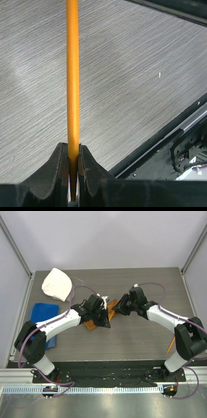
From the viewpoint of this photo, the orange fork located at column 72, row 72 is 103 mm away.
